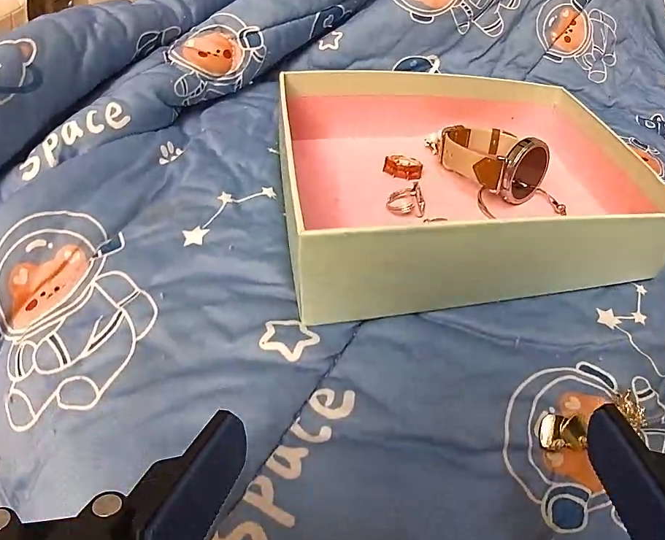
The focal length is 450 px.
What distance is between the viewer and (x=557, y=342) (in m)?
0.176

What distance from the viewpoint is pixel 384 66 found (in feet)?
1.165

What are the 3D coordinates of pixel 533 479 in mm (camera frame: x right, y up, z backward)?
(67, -74, -132)

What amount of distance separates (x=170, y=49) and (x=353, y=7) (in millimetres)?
162

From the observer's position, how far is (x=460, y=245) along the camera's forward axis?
0.528ft

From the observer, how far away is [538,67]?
364 mm

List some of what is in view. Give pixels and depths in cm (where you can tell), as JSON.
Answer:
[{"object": "blue space-print quilt", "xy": [127, 231], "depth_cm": 20.3}, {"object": "watch", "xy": [509, 161], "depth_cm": 22.3}, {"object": "pale green box", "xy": [477, 271], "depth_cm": 17.4}, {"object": "orange-stone ring", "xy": [403, 167]}]

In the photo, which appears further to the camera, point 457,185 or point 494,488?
point 457,185

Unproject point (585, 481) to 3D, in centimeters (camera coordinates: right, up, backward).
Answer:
(8.9, -7.7, -13.0)

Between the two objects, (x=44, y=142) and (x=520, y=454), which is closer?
(x=520, y=454)

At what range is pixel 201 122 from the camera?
0.285 m

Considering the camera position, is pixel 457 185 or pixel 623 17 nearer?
pixel 457 185

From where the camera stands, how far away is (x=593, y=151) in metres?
0.249

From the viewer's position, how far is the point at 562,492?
0.127m

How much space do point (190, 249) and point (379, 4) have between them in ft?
0.904

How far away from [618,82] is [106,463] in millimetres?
511

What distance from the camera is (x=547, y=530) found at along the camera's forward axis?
117 mm

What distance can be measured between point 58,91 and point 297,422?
23.1 centimetres
